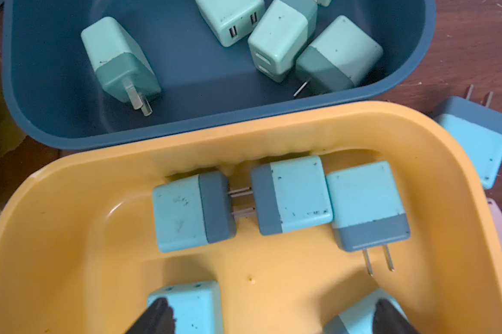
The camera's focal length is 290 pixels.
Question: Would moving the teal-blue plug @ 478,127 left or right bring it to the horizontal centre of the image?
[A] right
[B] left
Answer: B

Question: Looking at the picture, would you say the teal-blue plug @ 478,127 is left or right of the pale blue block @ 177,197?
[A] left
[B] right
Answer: B

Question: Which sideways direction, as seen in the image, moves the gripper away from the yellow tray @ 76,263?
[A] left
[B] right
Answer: B

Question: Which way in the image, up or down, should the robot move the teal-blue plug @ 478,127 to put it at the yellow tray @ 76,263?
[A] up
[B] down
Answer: B

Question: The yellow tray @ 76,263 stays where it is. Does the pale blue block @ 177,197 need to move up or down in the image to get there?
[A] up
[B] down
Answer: B

